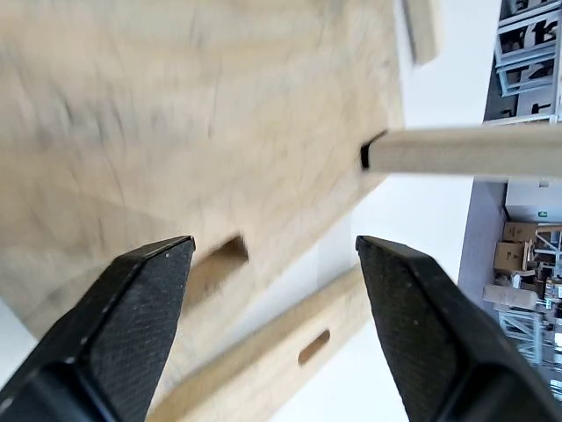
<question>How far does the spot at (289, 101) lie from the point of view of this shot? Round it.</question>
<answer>approximately 12 centimeters</answer>
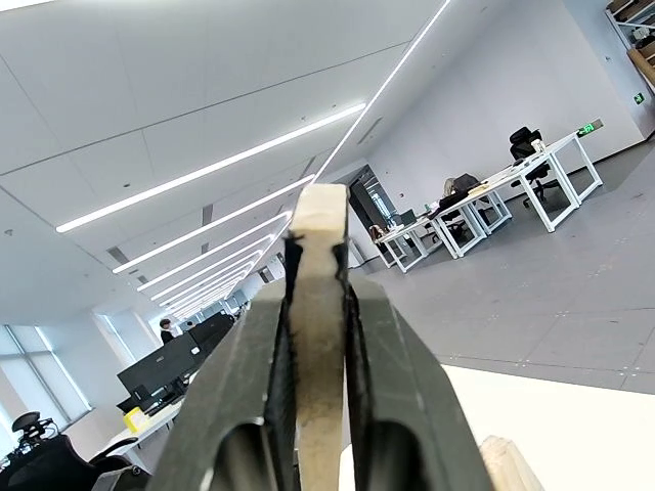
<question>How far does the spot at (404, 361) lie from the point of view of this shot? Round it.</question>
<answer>approximately 6 centimeters</answer>
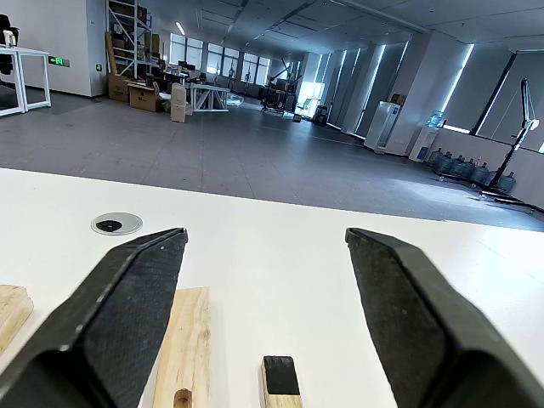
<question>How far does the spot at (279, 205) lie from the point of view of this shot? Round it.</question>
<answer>approximately 51 centimeters</answer>
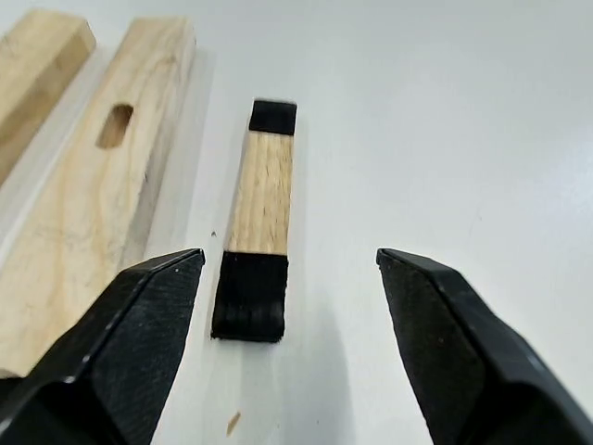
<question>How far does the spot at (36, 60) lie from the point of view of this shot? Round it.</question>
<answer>approximately 15 centimeters</answer>
